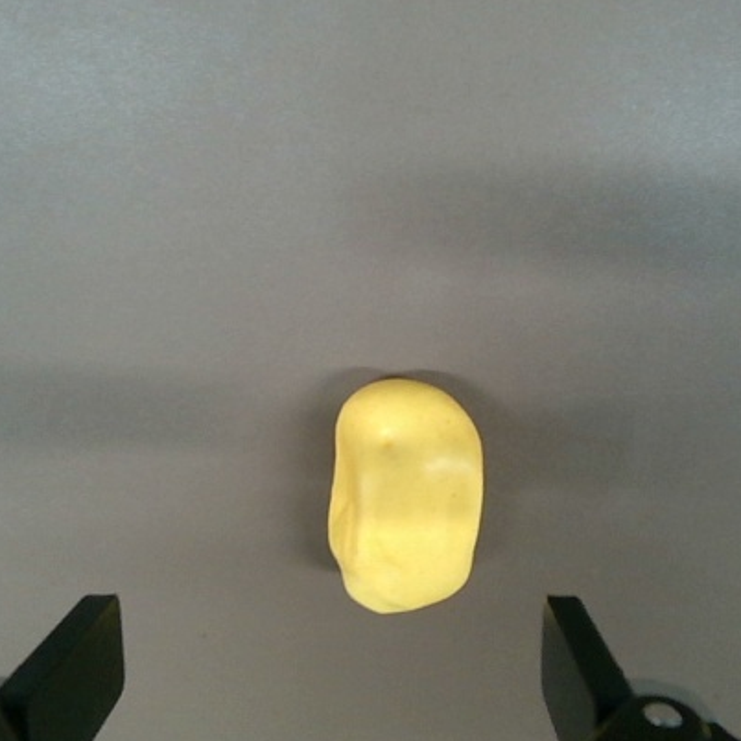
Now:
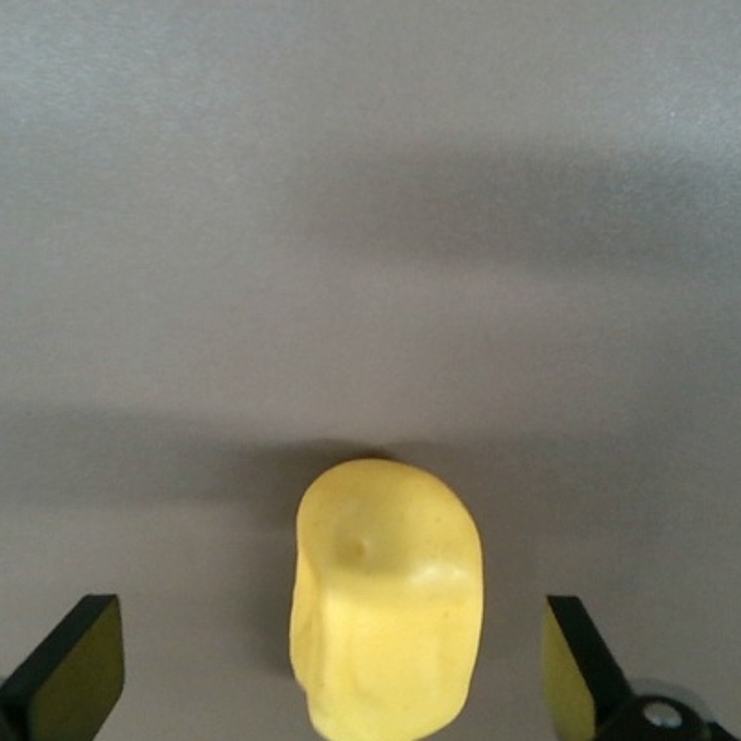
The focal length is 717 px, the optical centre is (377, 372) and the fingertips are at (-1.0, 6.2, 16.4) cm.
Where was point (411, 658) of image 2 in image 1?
[426, 531]
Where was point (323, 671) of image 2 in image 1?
[356, 543]
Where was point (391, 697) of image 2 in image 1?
[410, 563]
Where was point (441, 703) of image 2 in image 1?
[450, 568]
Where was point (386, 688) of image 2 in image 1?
[406, 555]
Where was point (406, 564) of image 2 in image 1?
[421, 456]
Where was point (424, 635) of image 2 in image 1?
[436, 511]
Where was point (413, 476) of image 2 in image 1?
[428, 390]
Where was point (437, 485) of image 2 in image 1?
[447, 398]
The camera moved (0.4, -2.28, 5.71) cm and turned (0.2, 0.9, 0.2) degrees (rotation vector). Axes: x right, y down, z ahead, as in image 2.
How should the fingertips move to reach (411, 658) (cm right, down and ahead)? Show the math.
Match in image 1: (426, 531)
Lens distortion: small
With the camera's turn undone = (426, 531) rotated by (-0.2, -0.9, -0.2) degrees = (415, 533)
Parallax in y = 533 − 658 = -125 px
Pixels from centre = 533 − 372 = 161 px
Depth = (focal length × move down − pixels from centre × move ahead) ÷ parallax = (717 × (-2.28) − 161 × 5.71) ÷ (-125) = (-1634.76 − 919.31) ÷ (-125) = -2554.07 ÷ (-125) = 20.4 cm
Right of the camera = (x − centre x) × depth ÷ focal length = (411 − 377) × 20.4 ÷ 717 = 1.0 cm
Down from the camera = (y − centre y) × depth ÷ focal length = (658 − 372) × 20.4 ÷ 717 = 8.1 cm
From the fingertips = (right, down, depth) − fingertips = (1.0, 8.1, 20.4) − (-1.0, 6.2, 16.4) = (2.0, 1.9, 4.0) cm
Would closing now pinch that exact spot? no
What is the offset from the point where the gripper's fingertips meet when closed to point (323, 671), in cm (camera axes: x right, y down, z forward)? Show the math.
Match in image 1: (356, 543)
Lens distortion: small
With the camera's turn undone = (356, 543) rotated by (-0.2, -0.9, -0.2) degrees = (345, 546)
Parallax in y = 546 − 671 = -125 px
Pixels from centre = 546 − 372 = 174 px
Depth = (focal length × move down − pixels from centre × move ahead) ÷ parallax = (717 × (-2.28) − 174 × 5.71) ÷ (-125) = (-1634.76 − 993.54) ÷ (-125) = -2628.3 ÷ (-125) = 21.0 cm
Right of the camera = (x − centre x) × depth ÷ focal length = (323 − 377) × 21.0 ÷ 717 = -1.6 cm
Down from the camera = (y − centre y) × depth ÷ focal length = (671 − 372) × 21.0 ÷ 717 = 8.8 cm
From the fingertips = (right, down, depth) − fingertips = (-1.6, 8.8, 21.0) − (-1.0, 6.2, 16.4) = (-0.6, 2.6, 4.6) cm
Would closing now pinch that exact spot? no
